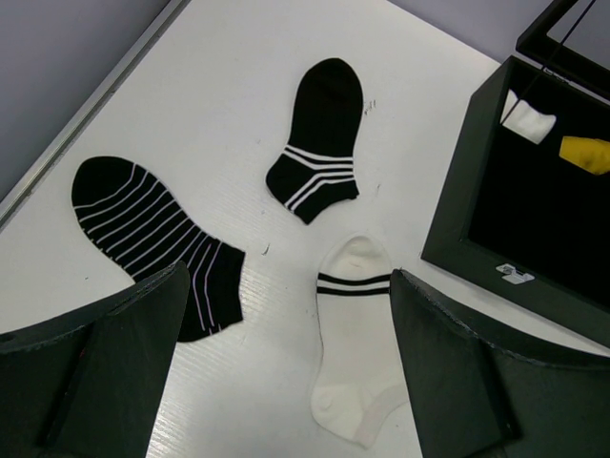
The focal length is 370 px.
> Is the cream sock at pixel (x=354, y=348) within a radius of 20 inches around the gripper fingertips? Answer yes or no.
yes
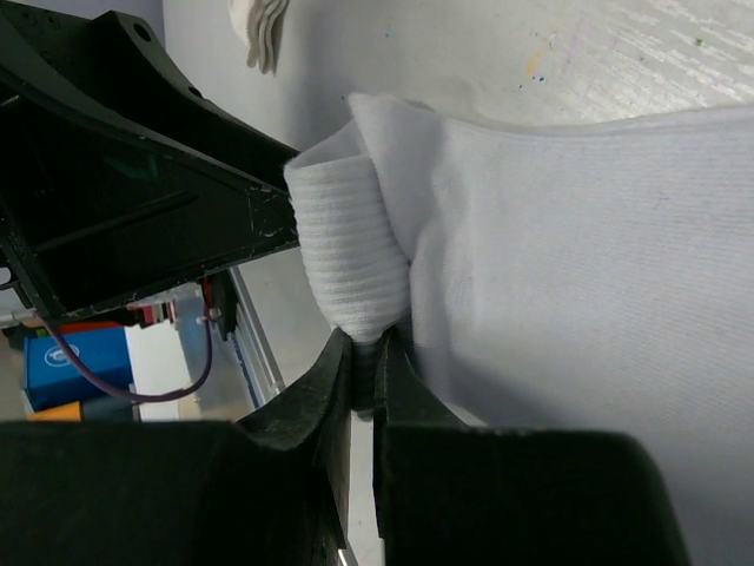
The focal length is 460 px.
> Is the roll within a radius of 0.8 inches around the gripper fingertips? Answer yes or no.
no
